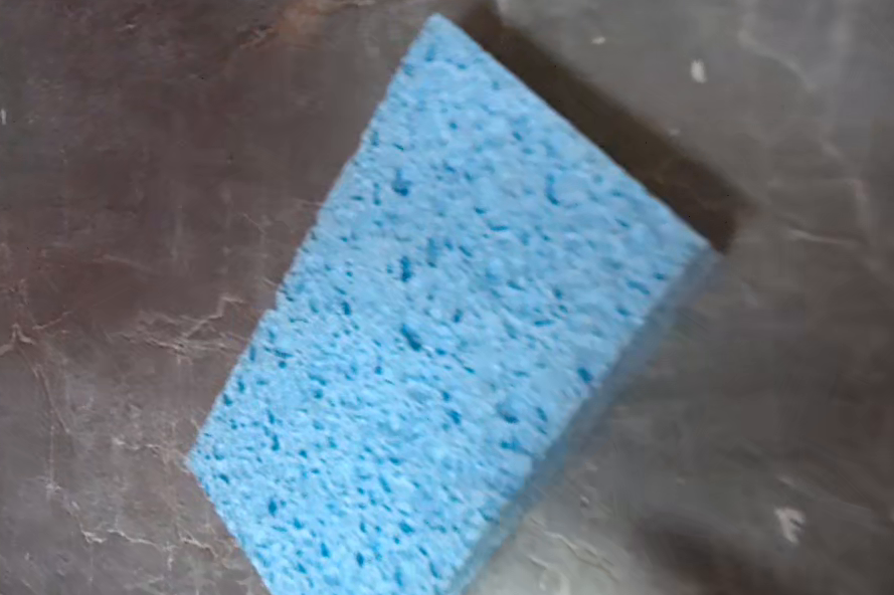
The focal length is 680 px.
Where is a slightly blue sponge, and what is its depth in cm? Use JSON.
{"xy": [491, 264], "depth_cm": 13.3}
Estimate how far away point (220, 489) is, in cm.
16.6
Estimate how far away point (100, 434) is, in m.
0.214
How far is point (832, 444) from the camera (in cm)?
11.8
